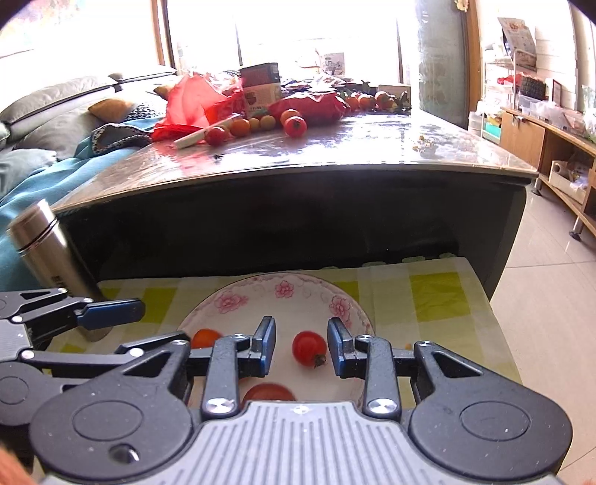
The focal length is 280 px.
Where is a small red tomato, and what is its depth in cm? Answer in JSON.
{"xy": [309, 347], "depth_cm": 21.5}
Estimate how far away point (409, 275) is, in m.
0.278
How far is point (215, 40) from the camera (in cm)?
198.0
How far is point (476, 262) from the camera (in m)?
0.295
